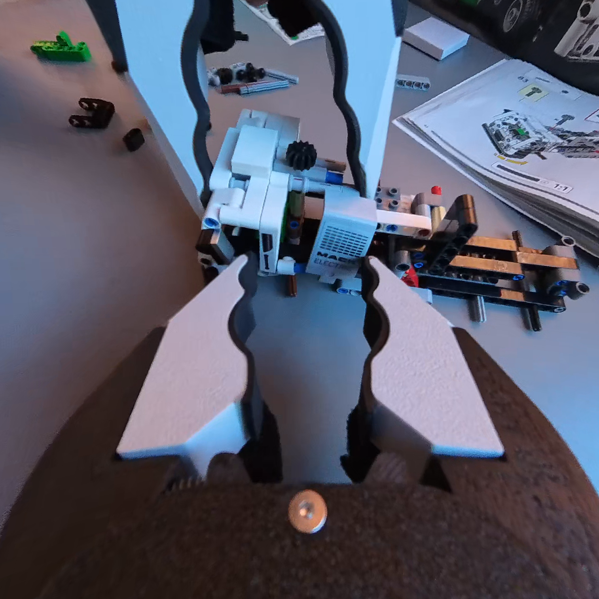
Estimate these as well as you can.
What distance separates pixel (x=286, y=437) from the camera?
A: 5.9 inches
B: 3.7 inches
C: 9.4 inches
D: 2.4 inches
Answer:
A
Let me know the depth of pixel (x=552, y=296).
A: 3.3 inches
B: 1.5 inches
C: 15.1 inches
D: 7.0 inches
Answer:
D
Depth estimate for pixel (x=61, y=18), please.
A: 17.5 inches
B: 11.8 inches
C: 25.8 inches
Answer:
B
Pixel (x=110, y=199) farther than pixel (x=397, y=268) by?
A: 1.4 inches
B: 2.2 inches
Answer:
B
